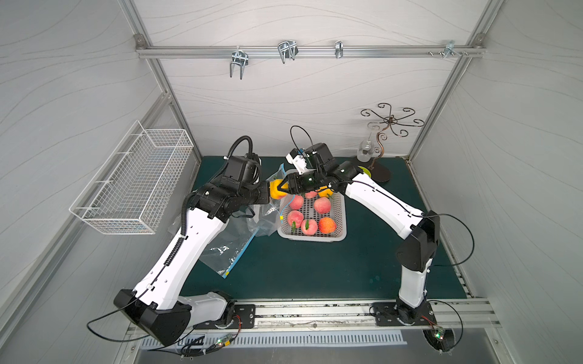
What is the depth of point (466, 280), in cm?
87.7
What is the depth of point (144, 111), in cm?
83.4
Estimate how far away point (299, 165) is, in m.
0.72
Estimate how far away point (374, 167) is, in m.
1.17
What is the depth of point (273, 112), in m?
1.06
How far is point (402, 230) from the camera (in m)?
0.49
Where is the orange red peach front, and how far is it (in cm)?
(327, 225), 90.3 cm
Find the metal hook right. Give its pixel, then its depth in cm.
(449, 50), 78.0 cm
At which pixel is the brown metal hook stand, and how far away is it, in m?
(379, 173), 1.141 m
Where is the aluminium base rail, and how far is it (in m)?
(331, 313), 0.765 m
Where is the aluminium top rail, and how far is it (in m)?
(463, 51), 0.809 m
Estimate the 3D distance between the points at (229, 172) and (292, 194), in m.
0.24
